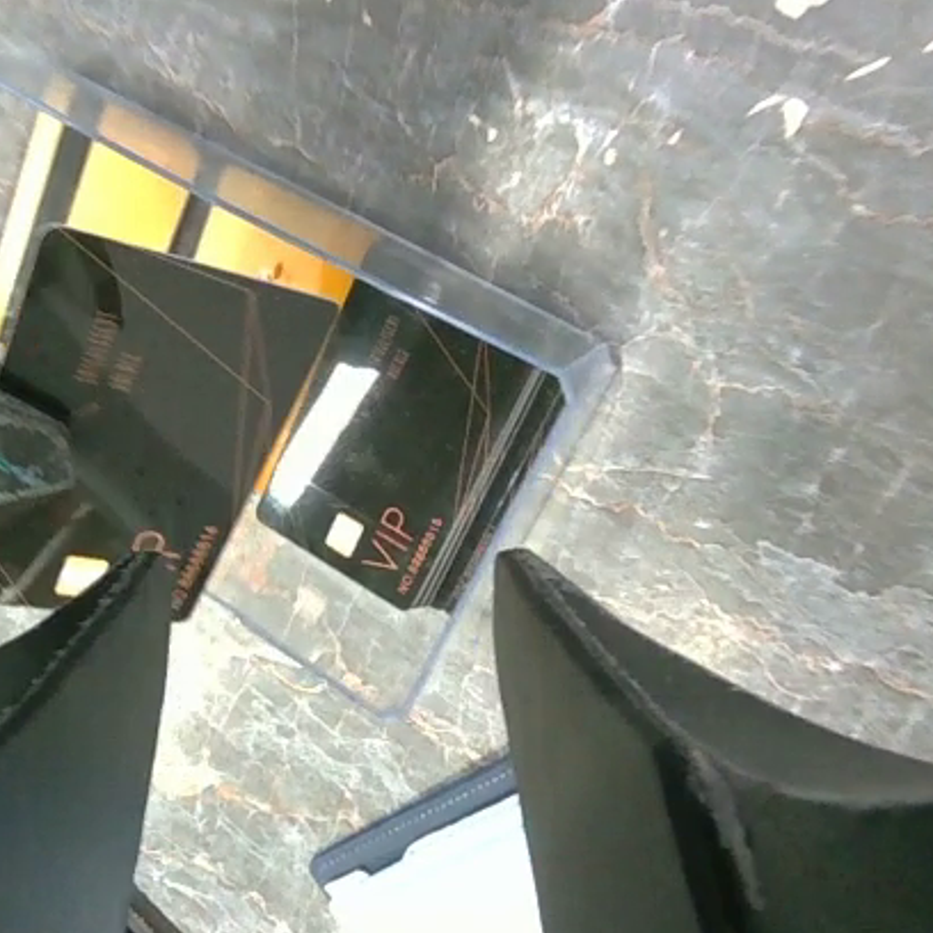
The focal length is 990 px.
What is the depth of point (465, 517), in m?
0.27
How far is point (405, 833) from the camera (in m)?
0.31
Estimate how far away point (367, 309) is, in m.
0.27
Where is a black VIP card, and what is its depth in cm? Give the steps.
Position in the image: (428, 408)
Edges: (343, 573), (464, 331)
Size in pixels = sqrt((464 - 343)^2 + (573 - 331)^2) = 271 px
Real size: about 7.7 cm
Depth = focal length * real size / size in pixels = 990 * 7.7 / 271 = 28.1 cm
